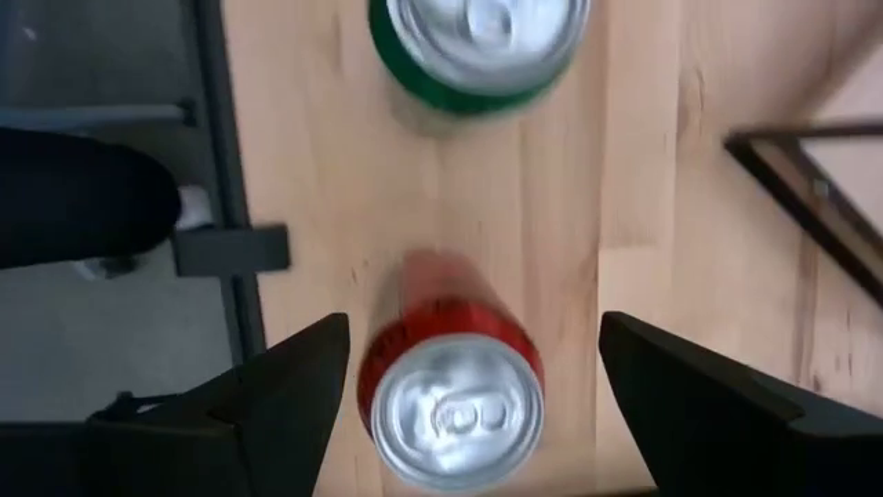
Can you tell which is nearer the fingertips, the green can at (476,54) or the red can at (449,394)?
red can
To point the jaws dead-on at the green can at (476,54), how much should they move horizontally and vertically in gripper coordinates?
0.1 cm to the left, then 6.3 cm up
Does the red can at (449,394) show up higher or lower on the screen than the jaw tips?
lower
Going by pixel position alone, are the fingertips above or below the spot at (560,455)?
above
